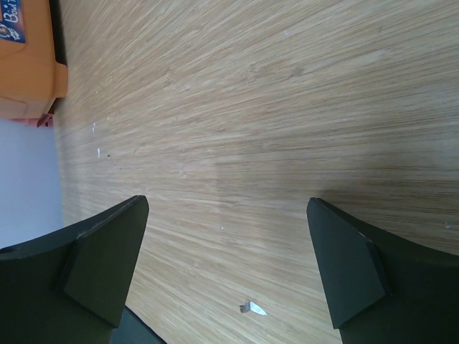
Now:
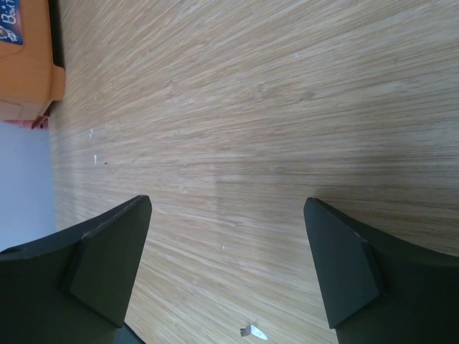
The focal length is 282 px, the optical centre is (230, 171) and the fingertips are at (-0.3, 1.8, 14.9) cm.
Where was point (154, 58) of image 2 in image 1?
[152, 47]
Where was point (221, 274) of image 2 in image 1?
[220, 254]
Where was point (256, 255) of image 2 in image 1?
[253, 233]
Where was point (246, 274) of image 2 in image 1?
[244, 252]
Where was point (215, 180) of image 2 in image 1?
[212, 163]
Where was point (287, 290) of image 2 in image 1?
[284, 264]
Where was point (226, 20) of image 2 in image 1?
[218, 3]
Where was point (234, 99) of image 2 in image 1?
[228, 81]
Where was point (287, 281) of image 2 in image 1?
[283, 255]
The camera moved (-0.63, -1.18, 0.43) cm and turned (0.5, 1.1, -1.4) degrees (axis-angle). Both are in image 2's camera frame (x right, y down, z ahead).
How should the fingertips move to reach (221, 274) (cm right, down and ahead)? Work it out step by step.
Match in image 1: (220, 254)
Lens distortion: small
Corrected for the turn = (220, 254) rotated by (-0.5, -1.1, 1.4) degrees = (212, 256)
Shift in y = 256 − 274 = -18 px
Pixels from centre = 256 − 171 = 85 px
Depth = (focal length × move down − pixels from centre × move ahead) / shift = (282 × (-1.18) − 85 × 0.43) / (-18) = (-332.76 − 36.55) / (-18) = -369.31 / (-18) = 20.5 cm
Right of the camera = (x − centre x) × depth / focal length = (221 − 230) × 20.5 / 282 = -0.7 cm
Down from the camera = (y − centre y) × depth / focal length = (274 − 171) × 20.5 / 282 = 7.5 cm
From the fingertips = (right, down, depth) − fingertips = (-0.7, 7.5, 20.5) − (-0.3, 1.8, 14.9) = (-0.4, 5.7, 5.6) cm
Between the fingers? no
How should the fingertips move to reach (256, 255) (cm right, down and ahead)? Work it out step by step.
Match in image 1: (253, 233)
Lens distortion: small
Corrected for the turn = (253, 233) rotated by (-0.5, -1.1, 1.4) degrees = (246, 236)
Shift in y = 236 − 255 = -19 px
Pixels from centre = 236 − 171 = 65 px
Depth = (focal length × move down − pixels from centre × move ahead) / shift = (282 × (-1.18) − 65 × 0.43) / (-19) = (-332.76 − 27.95) / (-19) = -360.71 / (-19) = 19.0 cm
Right of the camera = (x − centre x) × depth / focal length = (256 − 230) × 19.0 / 282 = 1.8 cm
Down from the camera = (y − centre y) × depth / focal length = (255 − 171) × 19.0 / 282 = 5.7 cm
From the fingertips = (right, down, depth) − fingertips = (1.8, 5.7, 19.0) − (-0.3, 1.8, 14.9) = (2.1, 3.9, 4.1) cm
Between the fingers? no
